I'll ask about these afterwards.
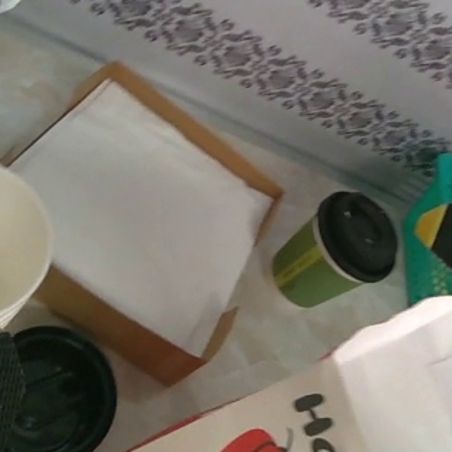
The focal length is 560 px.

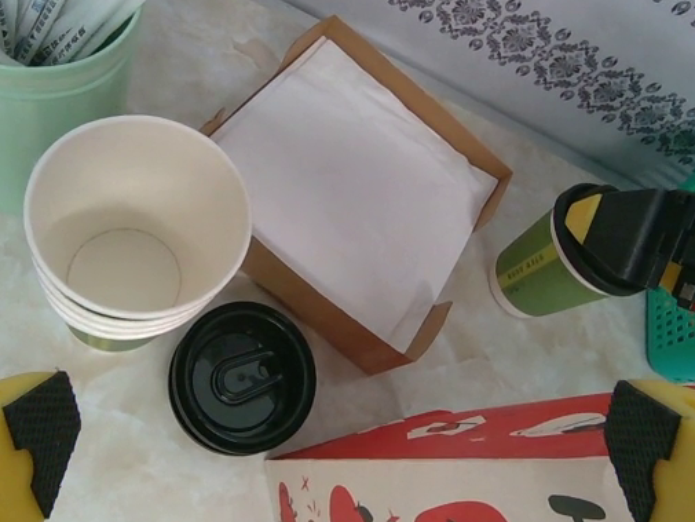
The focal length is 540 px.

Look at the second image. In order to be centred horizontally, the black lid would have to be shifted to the right.
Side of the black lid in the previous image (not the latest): right.
